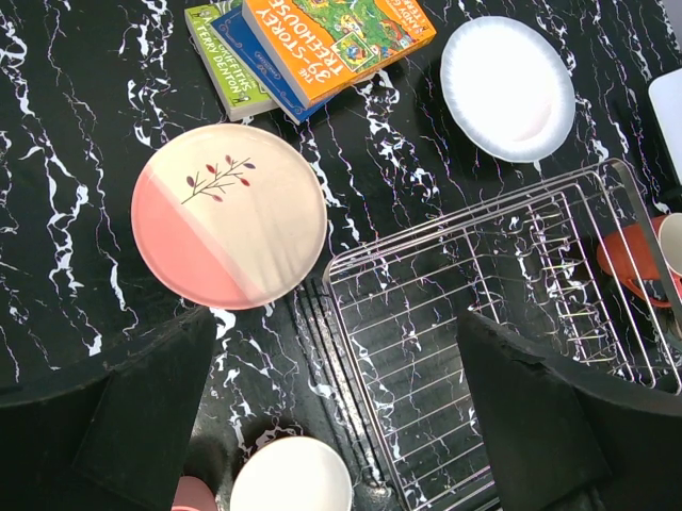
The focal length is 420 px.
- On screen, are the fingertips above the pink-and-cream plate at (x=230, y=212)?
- no
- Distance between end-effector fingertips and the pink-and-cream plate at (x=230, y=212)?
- 344 millimetres
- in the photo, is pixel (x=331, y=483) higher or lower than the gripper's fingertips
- lower
